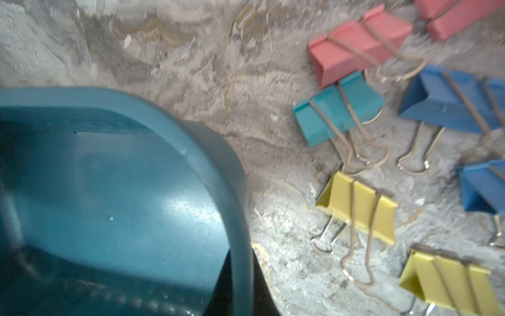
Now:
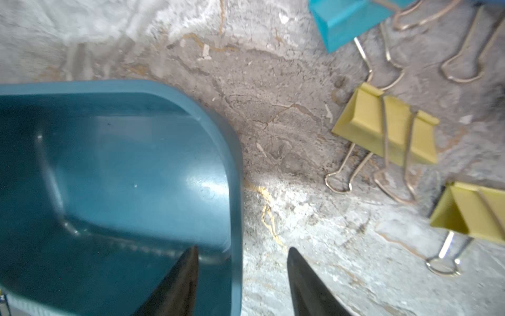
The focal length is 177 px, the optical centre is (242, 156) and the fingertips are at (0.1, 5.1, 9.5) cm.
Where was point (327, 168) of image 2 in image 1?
[313, 232]
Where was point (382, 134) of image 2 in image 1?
[351, 219]
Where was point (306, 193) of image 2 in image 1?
[296, 252]
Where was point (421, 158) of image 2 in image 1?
[381, 240]
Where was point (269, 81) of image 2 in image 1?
[264, 162]
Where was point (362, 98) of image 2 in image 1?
[336, 184]
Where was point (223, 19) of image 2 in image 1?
[227, 113]
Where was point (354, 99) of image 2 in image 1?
[331, 185]
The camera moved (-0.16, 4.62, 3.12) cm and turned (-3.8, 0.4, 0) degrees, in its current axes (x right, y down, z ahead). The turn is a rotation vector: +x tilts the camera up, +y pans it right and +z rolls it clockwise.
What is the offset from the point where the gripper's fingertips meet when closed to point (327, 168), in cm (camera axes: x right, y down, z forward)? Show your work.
In image 1: (313, 232)
Lens distortion: small, but non-square pixels can throw off triangulation
Depth by eye ≈ 13.7 cm
Right of the camera = (x − centre x) × depth / focal length = (327 − 242) × 13.7 / 177 = 6.6 cm
Down from the camera = (y − centre y) × depth / focal length = (168 − 156) × 13.7 / 177 = 0.9 cm
From the fingertips = (right, down, depth) − fingertips = (6.6, 0.9, 13.7) − (0.1, 5.1, 9.5) = (6.5, -4.2, 4.2) cm
Between the fingers? no
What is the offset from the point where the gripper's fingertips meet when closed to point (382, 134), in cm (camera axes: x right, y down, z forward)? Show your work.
In image 1: (351, 219)
Lens distortion: small, but non-square pixels can throw off triangulation
Depth by eye ≈ 10.3 cm
Right of the camera = (x − centre x) × depth / focal length = (382 − 242) × 10.3 / 177 = 8.1 cm
Down from the camera = (y − centre y) × depth / focal length = (134 − 156) × 10.3 / 177 = -1.3 cm
From the fingertips = (right, down, depth) − fingertips = (8.1, -1.3, 10.3) − (0.1, 5.1, 9.5) = (8.0, -6.4, 0.8) cm
Between the fingers? no
